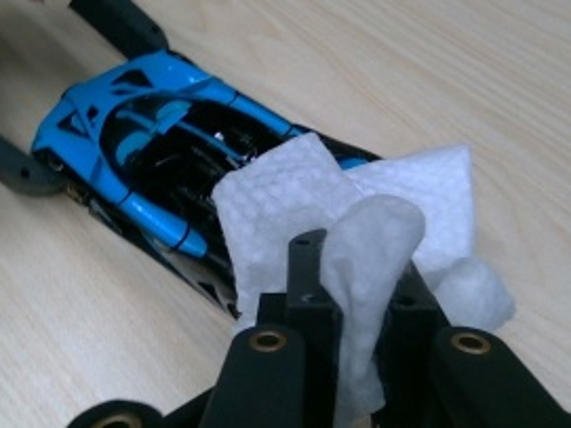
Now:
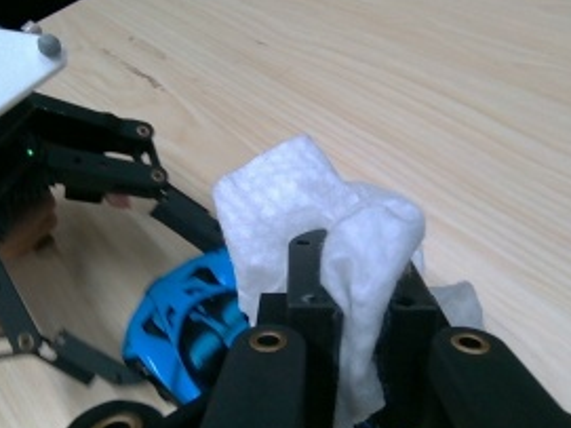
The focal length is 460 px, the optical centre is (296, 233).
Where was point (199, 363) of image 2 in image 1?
[124, 159]
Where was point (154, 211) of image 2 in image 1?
[74, 0]
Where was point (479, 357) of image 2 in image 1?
on the gripper
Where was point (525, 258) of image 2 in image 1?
[489, 98]
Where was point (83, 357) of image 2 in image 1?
out of view
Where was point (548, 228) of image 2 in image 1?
[514, 73]
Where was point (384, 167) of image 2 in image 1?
[347, 4]
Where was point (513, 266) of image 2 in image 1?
[475, 105]
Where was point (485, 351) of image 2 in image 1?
on the gripper
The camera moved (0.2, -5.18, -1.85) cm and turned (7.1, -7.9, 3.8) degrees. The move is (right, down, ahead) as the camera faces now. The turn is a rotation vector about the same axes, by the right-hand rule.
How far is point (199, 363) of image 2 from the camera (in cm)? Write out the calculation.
Same point in image 1: (124, 159)
Lens distortion: small
Corrected for the turn = (124, 159) rotated by (-7.1, 7.9, -3.8) degrees = (192, 227)
Parallax in y = 227 - 363 = -136 px
Pixels from centre = 227 - 233 = -6 px
Depth = (focal length × move down - pixels from centre × move ahead) / parallax = (460 × (-5.18) - (-6) × (-1.85)) / (-136) = (-2382.8 - 11.1) / (-136) = -2393.9 / (-136) = 17.6 cm
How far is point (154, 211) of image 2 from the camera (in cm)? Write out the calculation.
Same point in image 1: (74, 0)
Lens distortion: small
Corrected for the turn = (74, 0) rotated by (-7.1, 7.9, -3.8) degrees = (145, 89)
Parallax in y = 89 - 211 = -122 px
Pixels from centre = 89 - 233 = -144 px
Depth = (focal length × move down - pixels from centre × move ahead) / parallax = (460 × (-5.18) - (-144) × (-1.85)) / (-122) = (-2382.8 - 266.4) / (-122) = -2649.2 / (-122) = 21.7 cm
